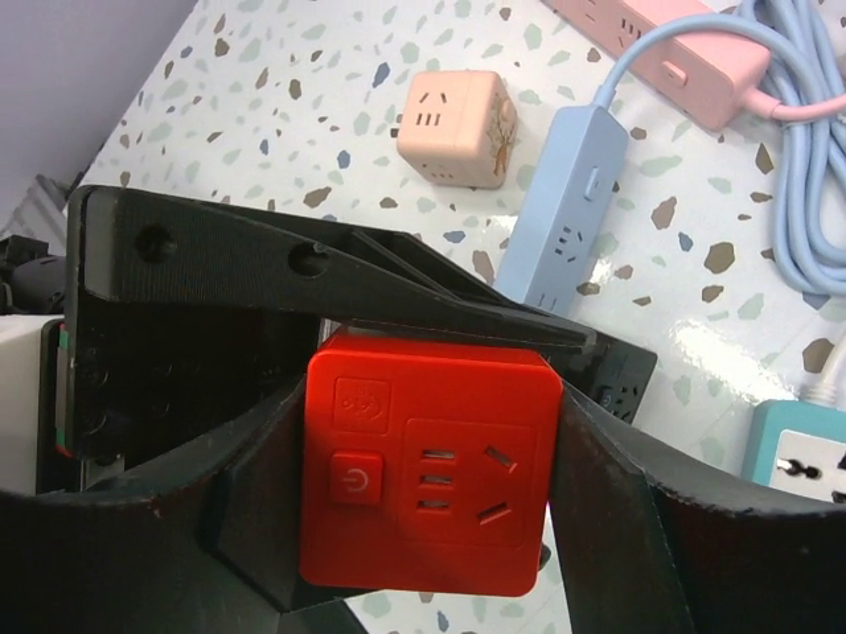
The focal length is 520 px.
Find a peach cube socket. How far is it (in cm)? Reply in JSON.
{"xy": [459, 115], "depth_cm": 30.8}
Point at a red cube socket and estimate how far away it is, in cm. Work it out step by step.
Pixel: (430, 436)
Opposite edges: (415, 589), (438, 344)
Apparent size = √((438 − 415)² + (589 − 344)²) = 246 px
Actual size ≈ 5.8 cm
Distance from the camera = focal length × actual size / apparent size = 520 × 5.8 / 246 = 12.3 cm
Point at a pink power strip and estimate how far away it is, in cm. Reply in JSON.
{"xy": [706, 73], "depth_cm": 27.2}
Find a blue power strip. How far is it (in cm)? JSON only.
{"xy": [579, 165], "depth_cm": 27.6}
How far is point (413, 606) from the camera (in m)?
0.332
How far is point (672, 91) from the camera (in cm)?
30.5
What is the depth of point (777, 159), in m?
0.288
